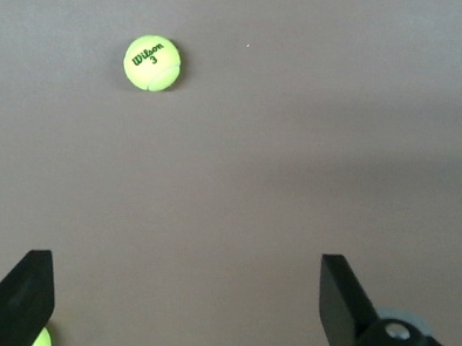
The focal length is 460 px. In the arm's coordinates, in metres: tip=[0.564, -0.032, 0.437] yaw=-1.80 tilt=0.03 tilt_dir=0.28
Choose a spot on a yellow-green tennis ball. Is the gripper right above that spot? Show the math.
Yellow-green tennis ball: pixel (154, 59)
Going straight down, the gripper lands at: (213, 135)
Gap right in the image ≈ -0.067 m
Gap up in the image ≈ 0.098 m
Image right, in the arm's axes = (cos(yaw), sin(yaw)) = (cos(-1.80), sin(-1.80)) = (-0.227, -0.974)
Image up, in the arm's axes = (-sin(yaw), cos(yaw)) = (0.974, -0.227)
Move = gap right × image right + gap up × image up = -0.067 × (-0.227, -0.974) + 0.098 × (0.974, -0.227) = (0.111, 0.043) m
Goal = tip + move = (0.564, -0.032) + (0.111, 0.043) = (0.675, 0.011) m
Distance to move = √(0.111² + 0.043²) = 0.119 m
Lined up (within 0.02 m)? 0.119 ≥ 0.02, so no
